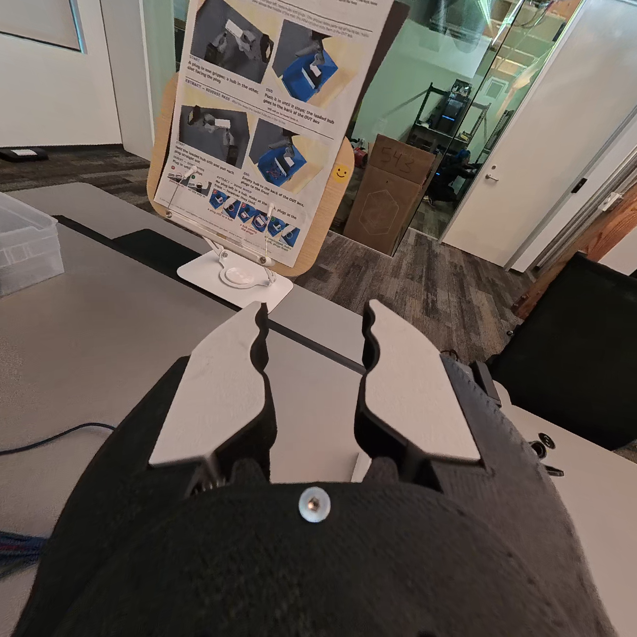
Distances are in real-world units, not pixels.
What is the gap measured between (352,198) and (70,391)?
339.2 cm

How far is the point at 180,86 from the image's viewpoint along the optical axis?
422mm

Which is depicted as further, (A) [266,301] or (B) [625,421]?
(B) [625,421]

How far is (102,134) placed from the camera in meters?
2.717

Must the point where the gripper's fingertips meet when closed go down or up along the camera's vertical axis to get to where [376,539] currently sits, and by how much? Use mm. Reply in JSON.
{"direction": "down", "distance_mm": 45}

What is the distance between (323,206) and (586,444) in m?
0.758

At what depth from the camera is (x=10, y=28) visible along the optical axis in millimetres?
1939

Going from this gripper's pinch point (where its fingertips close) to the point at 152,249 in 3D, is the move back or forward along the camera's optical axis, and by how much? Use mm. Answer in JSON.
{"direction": "forward", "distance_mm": 466}

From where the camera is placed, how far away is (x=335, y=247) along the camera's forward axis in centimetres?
264.2

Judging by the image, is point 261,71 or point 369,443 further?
point 261,71

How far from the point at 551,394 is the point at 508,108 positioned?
368.1 centimetres

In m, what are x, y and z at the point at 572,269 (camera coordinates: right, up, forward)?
(0.588, 0.112, 0.618)

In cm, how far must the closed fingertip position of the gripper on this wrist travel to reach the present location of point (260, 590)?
11.5

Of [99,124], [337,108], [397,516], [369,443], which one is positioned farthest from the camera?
[99,124]

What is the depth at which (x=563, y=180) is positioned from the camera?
9.889ft

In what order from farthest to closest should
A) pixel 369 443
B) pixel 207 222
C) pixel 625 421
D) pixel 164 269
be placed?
pixel 625 421 → pixel 164 269 → pixel 207 222 → pixel 369 443

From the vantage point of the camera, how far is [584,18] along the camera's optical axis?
7.840 feet

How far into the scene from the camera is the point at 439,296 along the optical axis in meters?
2.487

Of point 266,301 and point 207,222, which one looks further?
point 266,301

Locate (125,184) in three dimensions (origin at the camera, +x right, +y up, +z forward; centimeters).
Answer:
(-171.0, 118.7, 236.4)

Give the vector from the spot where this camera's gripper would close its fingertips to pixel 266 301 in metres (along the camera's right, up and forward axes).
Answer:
(-0.115, 0.031, 0.446)

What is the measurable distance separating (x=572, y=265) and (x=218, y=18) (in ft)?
2.704

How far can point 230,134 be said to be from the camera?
428mm

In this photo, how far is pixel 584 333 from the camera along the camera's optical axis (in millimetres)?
659

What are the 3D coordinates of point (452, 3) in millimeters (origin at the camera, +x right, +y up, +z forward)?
(2253, 5294, 4487)

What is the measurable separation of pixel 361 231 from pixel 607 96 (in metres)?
2.672

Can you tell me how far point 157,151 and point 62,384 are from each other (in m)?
0.399
